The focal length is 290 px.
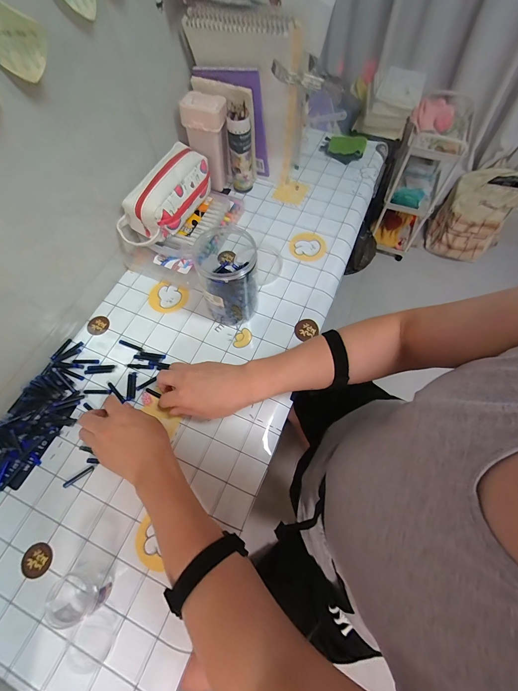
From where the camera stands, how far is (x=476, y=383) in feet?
0.884

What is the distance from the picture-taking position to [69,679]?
34.8cm

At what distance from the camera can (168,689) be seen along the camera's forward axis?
345 millimetres

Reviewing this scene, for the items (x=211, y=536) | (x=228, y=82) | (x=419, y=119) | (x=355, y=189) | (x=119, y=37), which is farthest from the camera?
(x=419, y=119)

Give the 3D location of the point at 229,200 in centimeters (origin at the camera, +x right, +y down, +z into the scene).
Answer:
(-6.6, -32.5, 66.0)

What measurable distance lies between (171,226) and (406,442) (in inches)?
20.51

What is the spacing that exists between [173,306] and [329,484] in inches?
16.52

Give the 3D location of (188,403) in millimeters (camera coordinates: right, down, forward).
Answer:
(-100, 83, 419)

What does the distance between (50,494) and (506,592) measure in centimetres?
53.5

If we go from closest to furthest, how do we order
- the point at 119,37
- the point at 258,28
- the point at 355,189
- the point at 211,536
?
the point at 211,536 → the point at 119,37 → the point at 258,28 → the point at 355,189

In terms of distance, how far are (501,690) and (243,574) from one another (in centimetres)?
21.4

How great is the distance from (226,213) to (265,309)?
253mm

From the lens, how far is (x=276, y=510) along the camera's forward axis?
3.475ft

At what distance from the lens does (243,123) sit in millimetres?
581

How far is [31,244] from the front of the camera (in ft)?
1.426

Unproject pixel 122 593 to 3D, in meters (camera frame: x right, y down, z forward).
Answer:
(-0.180, 0.326, 0.385)

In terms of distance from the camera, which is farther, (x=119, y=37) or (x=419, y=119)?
(x=419, y=119)

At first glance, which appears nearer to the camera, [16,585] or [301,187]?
[16,585]

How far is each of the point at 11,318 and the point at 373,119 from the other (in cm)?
134.5

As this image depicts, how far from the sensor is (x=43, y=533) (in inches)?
16.45

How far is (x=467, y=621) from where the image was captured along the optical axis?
18.8 centimetres

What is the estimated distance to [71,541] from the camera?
1.347ft
